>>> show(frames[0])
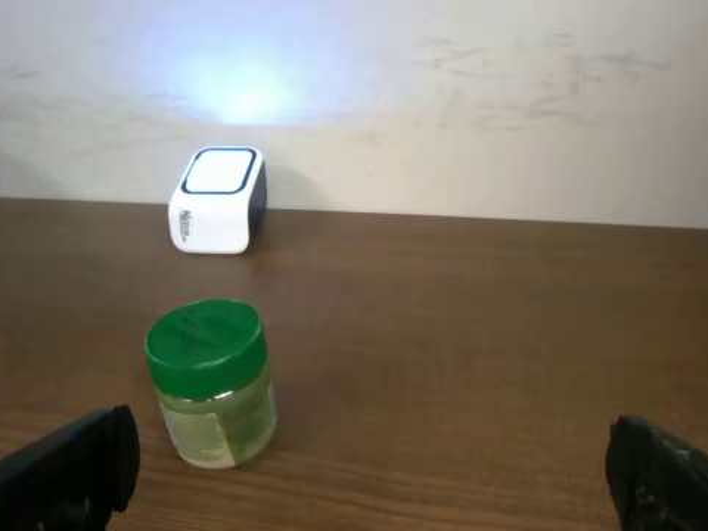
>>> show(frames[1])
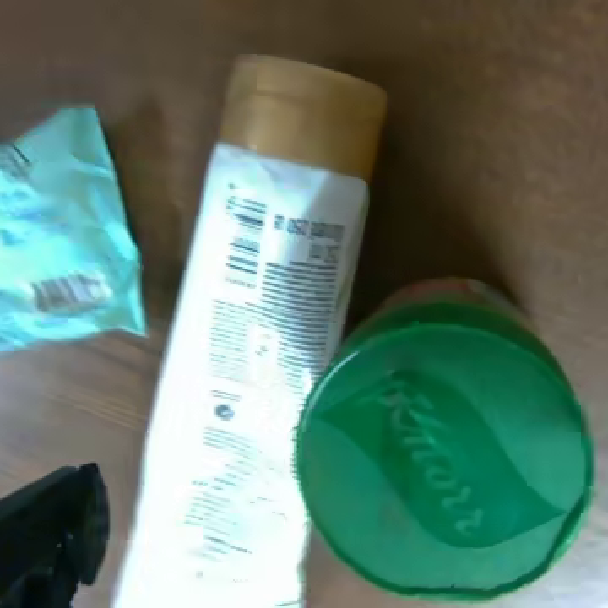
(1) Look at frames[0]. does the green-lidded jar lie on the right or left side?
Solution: left
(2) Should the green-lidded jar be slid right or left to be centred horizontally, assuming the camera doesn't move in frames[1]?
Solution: left
